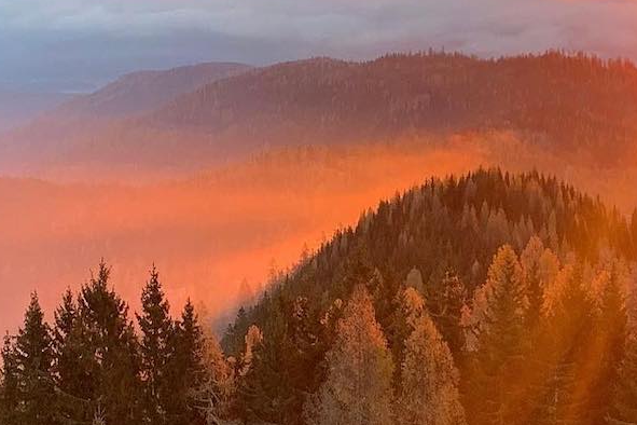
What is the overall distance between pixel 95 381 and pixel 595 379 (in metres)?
24.0

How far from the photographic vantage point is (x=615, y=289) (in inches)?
2018

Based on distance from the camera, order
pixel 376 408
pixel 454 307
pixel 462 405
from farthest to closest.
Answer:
pixel 454 307 → pixel 462 405 → pixel 376 408

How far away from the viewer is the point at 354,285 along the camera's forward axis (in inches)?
2400

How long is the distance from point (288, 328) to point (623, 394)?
1623cm

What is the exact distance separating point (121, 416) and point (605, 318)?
23714 millimetres

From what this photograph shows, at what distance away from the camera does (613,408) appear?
48569 mm

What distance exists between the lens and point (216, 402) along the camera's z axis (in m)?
49.4

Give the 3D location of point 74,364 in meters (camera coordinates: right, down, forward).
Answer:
(-11.83, 7.37, 50.14)

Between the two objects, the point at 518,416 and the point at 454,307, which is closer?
the point at 518,416

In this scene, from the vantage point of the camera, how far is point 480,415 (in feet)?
165

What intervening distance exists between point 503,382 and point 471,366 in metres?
2.13

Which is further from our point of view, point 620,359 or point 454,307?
point 454,307

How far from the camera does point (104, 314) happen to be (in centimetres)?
5111

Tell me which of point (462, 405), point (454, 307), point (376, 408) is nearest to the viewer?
point (376, 408)

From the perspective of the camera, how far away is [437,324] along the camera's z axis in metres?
57.4

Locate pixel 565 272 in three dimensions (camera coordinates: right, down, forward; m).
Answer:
(16.54, 4.02, 69.15)

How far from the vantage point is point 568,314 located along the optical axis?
1953 inches

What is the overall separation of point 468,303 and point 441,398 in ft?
116

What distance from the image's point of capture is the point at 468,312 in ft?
209

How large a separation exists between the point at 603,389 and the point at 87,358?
24.7 meters

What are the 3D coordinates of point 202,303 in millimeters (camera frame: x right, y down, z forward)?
(-8402, 6591, 74549)
